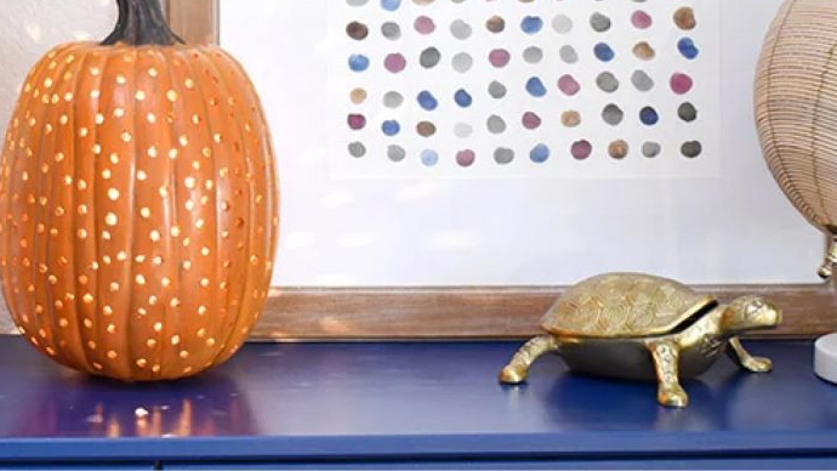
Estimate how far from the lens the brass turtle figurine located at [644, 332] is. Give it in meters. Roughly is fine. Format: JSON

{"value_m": 1.6}

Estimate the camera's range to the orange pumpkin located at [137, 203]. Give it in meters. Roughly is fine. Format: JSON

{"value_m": 1.6}

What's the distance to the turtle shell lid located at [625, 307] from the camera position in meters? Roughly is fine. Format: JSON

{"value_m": 1.6}

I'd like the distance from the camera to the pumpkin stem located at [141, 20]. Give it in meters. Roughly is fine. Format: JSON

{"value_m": 1.7}

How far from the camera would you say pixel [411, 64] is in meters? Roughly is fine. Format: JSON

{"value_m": 1.8}

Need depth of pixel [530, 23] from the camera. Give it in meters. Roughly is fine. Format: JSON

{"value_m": 1.8}

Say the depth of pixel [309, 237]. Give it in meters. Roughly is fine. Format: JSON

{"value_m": 1.8}

